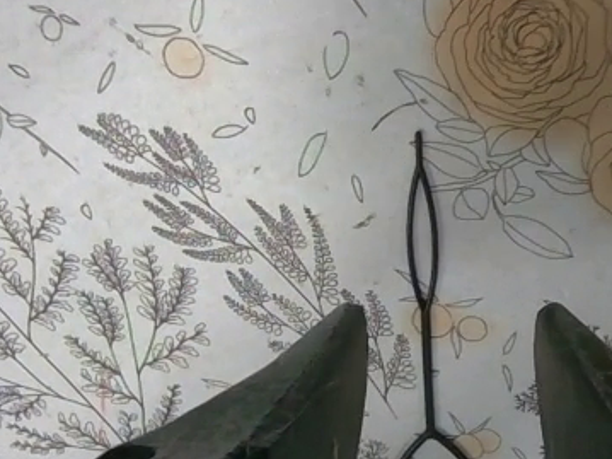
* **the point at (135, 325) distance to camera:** 21.0 centimetres
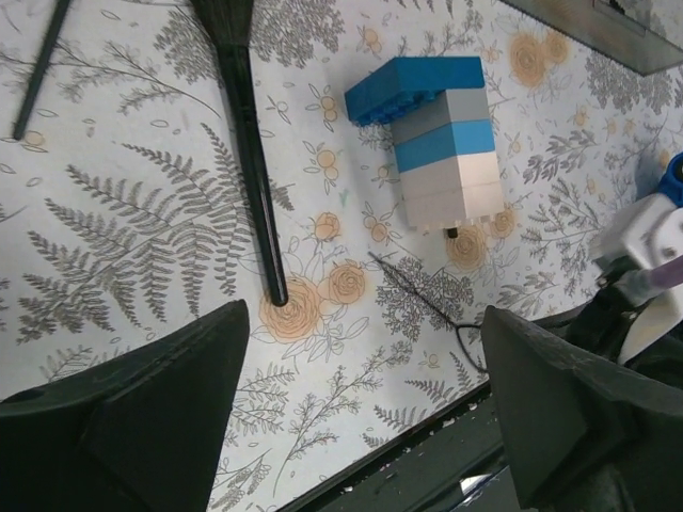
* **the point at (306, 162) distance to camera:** 29.4 centimetres
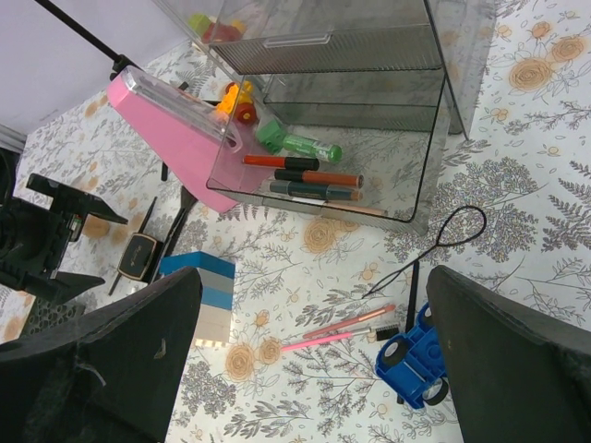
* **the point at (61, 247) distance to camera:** 47.8 centimetres
